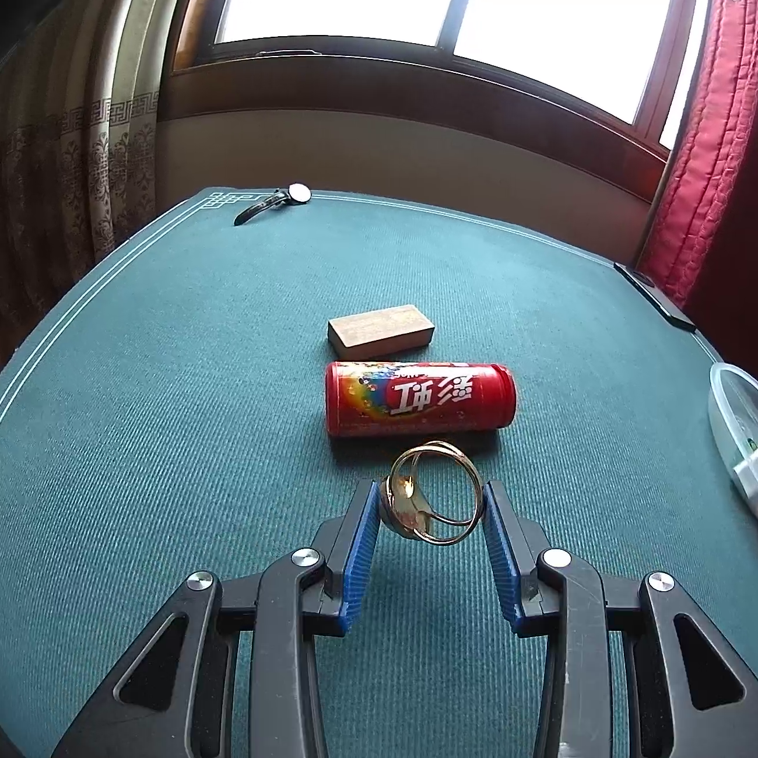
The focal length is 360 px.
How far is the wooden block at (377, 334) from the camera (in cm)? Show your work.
Real size ≈ 6.3 cm
Edges: (330, 344), (433, 324)
Apparent size = √((433 − 330)² + (344 − 324)²) = 105 px
Depth = focal length × real size ÷ apparent size = 360 × 6.3 ÷ 105 = 21.6 cm
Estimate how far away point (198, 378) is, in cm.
16.6
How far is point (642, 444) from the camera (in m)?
0.212
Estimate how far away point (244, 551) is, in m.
0.116
